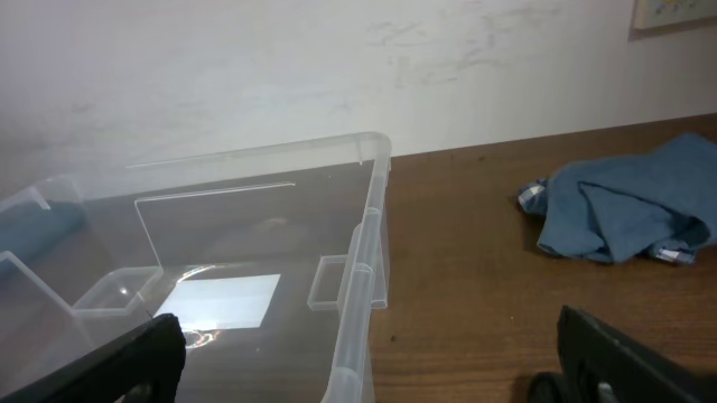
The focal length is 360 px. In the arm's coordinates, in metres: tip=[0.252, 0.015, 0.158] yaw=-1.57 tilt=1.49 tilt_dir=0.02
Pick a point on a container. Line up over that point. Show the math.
Container: pixel (232, 240)
Where the gripper would land: below the image
Offset right in the image ≈ -0.172 m
Offset up in the image ≈ 0.276 m
Image right, in the arm's axes = (cos(yaw), sin(yaw)) = (cos(-1.57), sin(-1.57)) = (0.001, -1.000)
Image up, in the arm's axes = (-sin(yaw), cos(yaw)) = (1.000, 0.001)
Move = offset right × image right + offset up × image up = -0.172 × (0.001, -1.000) + 0.276 × (1.000, 0.001) = (0.276, 0.172) m
Goal = tip + move = (0.252, 0.015) + (0.276, 0.172) = (0.528, 0.187) m
Distance to move = √(0.276² + 0.172²) = 0.325 m
Lined up to begin with (within 0.02 m)? 0.325 ≥ 0.02, so no
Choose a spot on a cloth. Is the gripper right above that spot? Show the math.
Cloth: pixel (625, 206)
Where the gripper would land: below the image
Offset right in the image ≈ 0.225 m
Offset up in the image ≈ 0.222 m
Image right, in the arm's axes = (cos(yaw), sin(yaw)) = (cos(-1.57), sin(-1.57)) = (0.001, -1.000)
Image up, in the arm's axes = (-sin(yaw), cos(yaw)) = (1.000, 0.001)
Move = offset right × image right + offset up × image up = 0.225 × (0.001, -1.000) + 0.222 × (1.000, 0.001) = (0.222, -0.225) m
Goal = tip + move = (0.252, 0.015) + (0.222, -0.225) = (0.474, -0.210) m
Distance to move = √(0.222² + (-0.225)²) = 0.316 m
Lined up (within 0.02 m)? 0.316 ≥ 0.02, so no
